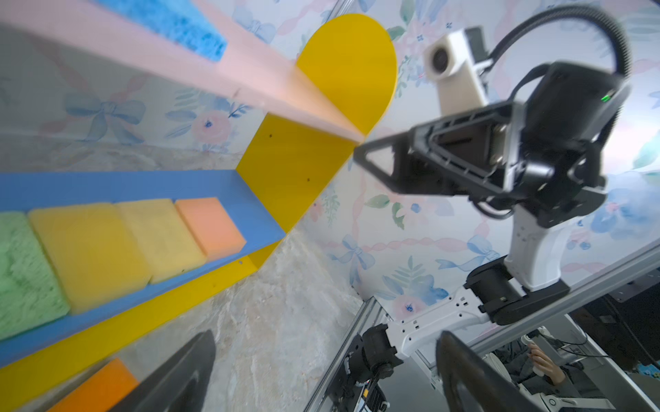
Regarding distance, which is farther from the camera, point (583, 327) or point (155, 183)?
point (583, 327)

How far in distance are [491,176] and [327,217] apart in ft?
2.432

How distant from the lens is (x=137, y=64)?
0.106m

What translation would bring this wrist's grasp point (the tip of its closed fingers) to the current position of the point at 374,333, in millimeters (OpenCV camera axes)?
(113, 209, 432)

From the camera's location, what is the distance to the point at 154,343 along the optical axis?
14.49 inches

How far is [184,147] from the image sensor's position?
2.430 feet

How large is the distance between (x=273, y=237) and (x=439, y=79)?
387 millimetres

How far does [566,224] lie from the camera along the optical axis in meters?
0.302

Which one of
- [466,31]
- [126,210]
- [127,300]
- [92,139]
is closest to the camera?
[466,31]

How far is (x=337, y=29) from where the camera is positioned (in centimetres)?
40.9

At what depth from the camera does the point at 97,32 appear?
0.091 meters

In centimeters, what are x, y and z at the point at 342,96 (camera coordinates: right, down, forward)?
(3.3, -19.6, 42.1)

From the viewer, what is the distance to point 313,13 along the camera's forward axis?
727mm

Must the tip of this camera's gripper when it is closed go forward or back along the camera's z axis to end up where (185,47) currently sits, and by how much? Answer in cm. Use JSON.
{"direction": "forward", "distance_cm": 3.7}

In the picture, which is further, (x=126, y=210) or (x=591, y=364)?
(x=591, y=364)

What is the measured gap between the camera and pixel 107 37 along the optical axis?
9.4cm

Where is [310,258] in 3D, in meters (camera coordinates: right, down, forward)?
(-0.048, 0.147, 0.771)

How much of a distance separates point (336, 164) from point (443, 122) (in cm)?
28.7

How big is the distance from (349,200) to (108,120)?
0.696m

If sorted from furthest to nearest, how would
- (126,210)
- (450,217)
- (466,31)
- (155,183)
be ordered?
(450,217) > (155,183) > (126,210) > (466,31)

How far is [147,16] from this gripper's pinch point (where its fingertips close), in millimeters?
163

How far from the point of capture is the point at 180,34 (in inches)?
4.92

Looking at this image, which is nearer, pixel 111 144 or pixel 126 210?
pixel 126 210

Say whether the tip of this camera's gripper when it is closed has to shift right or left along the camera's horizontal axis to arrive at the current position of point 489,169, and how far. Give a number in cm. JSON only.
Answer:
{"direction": "right", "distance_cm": 12.3}

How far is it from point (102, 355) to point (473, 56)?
21.77 inches

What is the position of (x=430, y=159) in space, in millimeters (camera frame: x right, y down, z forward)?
(78, -36, 170)

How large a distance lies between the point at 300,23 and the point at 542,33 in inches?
25.15
